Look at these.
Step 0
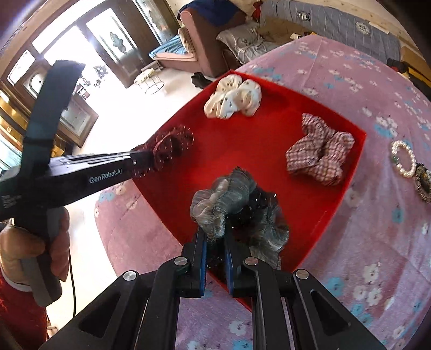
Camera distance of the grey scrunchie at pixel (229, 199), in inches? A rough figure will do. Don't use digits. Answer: four inches
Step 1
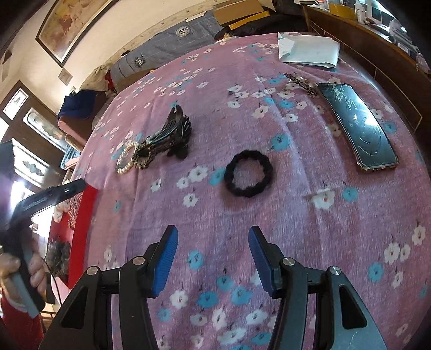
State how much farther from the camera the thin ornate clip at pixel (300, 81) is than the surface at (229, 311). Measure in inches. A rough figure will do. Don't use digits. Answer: three inches
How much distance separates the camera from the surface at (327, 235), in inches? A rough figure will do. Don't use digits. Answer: five inches
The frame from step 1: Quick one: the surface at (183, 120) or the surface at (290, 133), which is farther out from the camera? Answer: the surface at (183, 120)
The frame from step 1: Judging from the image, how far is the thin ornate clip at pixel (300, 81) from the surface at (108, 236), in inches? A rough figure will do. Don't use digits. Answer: sixteen inches
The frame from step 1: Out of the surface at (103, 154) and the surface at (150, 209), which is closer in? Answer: the surface at (150, 209)
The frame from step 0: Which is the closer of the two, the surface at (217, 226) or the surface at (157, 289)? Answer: the surface at (157, 289)
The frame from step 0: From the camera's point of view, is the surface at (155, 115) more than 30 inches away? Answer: yes
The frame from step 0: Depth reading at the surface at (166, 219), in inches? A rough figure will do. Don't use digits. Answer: seven inches
